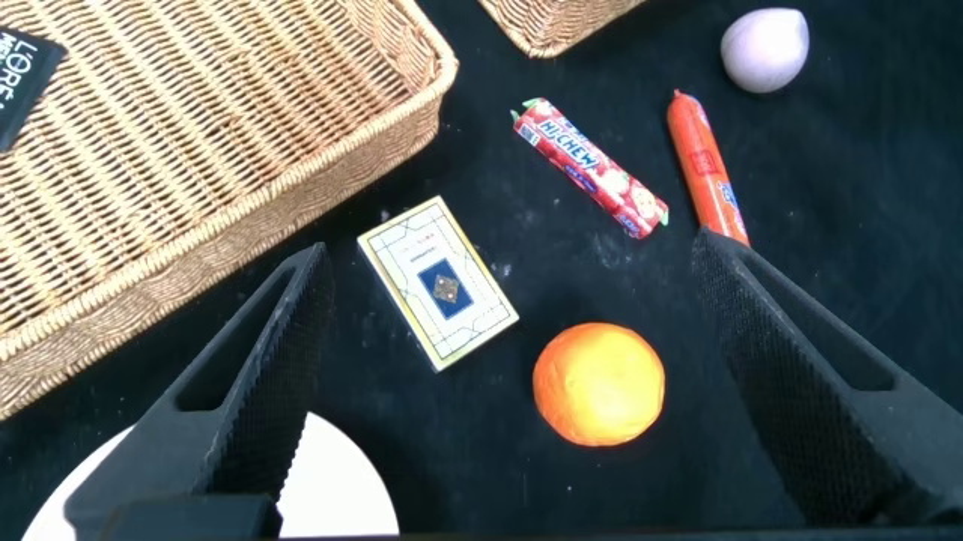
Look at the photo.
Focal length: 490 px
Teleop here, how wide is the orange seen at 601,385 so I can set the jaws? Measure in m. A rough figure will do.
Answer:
0.07 metres
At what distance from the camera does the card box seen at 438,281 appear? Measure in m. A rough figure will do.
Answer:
0.30 metres
